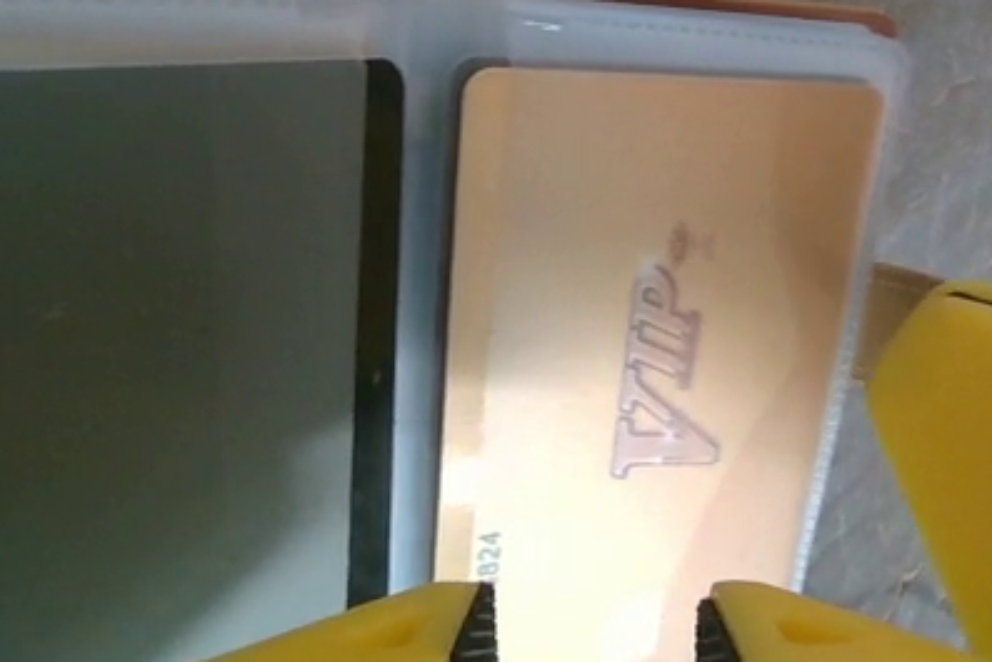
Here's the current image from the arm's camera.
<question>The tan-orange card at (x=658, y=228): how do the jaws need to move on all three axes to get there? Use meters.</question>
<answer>0.007 to the right, then 0.026 up, then 0.035 forward</answer>
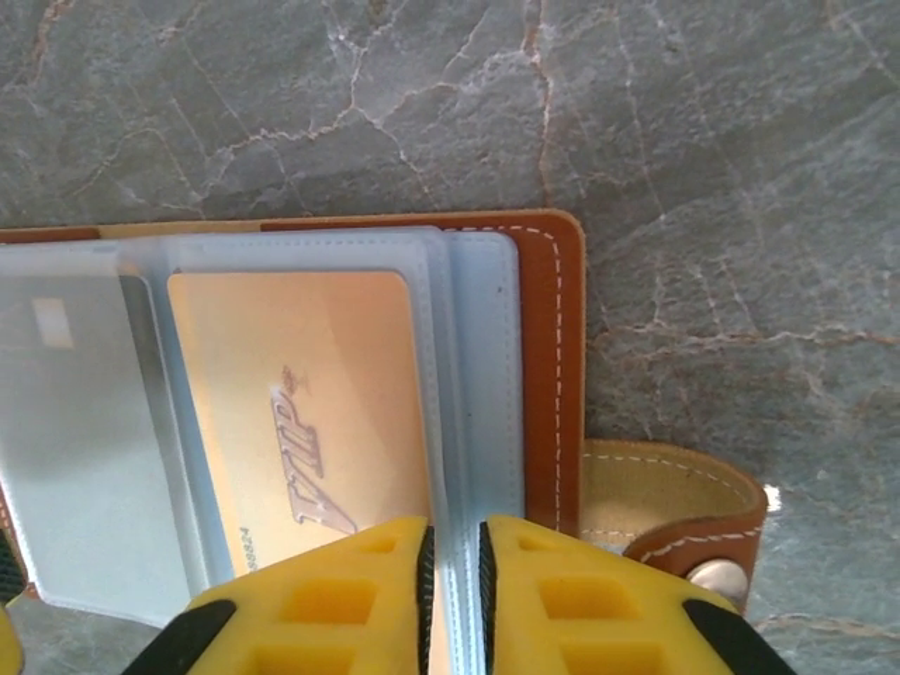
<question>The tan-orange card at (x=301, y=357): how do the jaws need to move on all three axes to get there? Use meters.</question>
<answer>0.027 to the left, then 0.027 up, then 0.016 forward</answer>
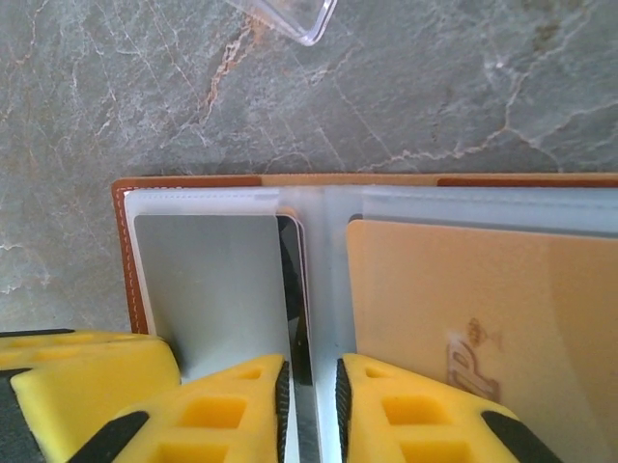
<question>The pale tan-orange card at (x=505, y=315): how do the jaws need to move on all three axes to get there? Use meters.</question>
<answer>0.035 to the right, then 0.028 up, then 0.014 back</answer>
